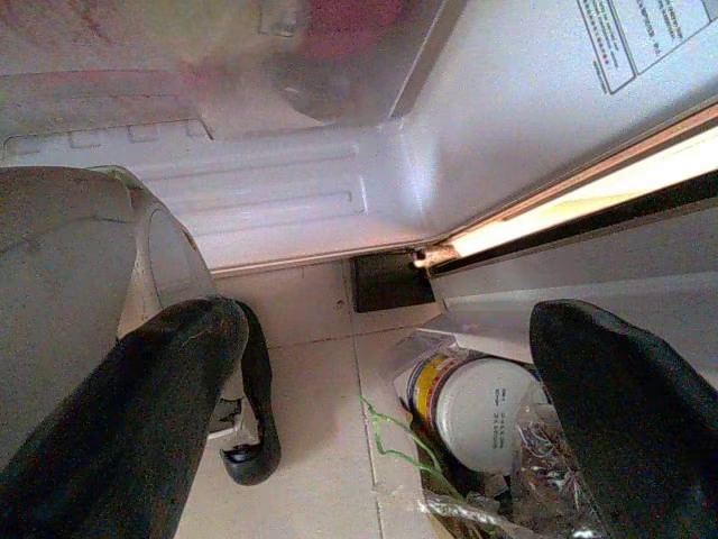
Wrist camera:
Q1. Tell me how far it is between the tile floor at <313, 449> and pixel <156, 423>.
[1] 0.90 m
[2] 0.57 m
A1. 2

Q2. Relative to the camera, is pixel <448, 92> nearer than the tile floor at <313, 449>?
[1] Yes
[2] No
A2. 1

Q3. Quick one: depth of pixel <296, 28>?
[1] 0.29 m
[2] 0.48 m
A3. 1

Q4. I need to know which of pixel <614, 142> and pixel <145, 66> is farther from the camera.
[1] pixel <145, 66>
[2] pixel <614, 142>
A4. 1

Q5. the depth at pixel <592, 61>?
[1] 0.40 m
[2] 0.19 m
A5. 2

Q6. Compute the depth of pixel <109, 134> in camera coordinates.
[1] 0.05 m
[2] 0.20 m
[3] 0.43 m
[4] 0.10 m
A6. 3

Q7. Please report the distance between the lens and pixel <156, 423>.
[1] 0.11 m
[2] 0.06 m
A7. 2

